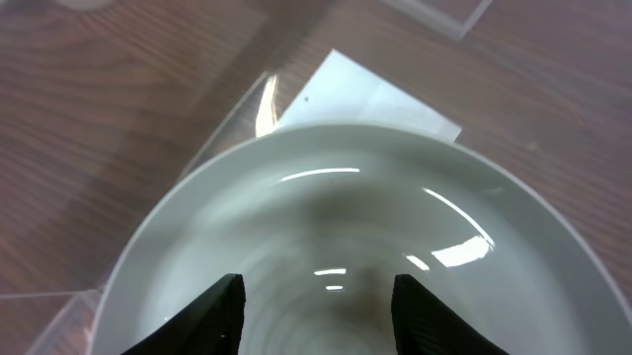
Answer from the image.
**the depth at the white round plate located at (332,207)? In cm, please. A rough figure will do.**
It's about 15 cm away.

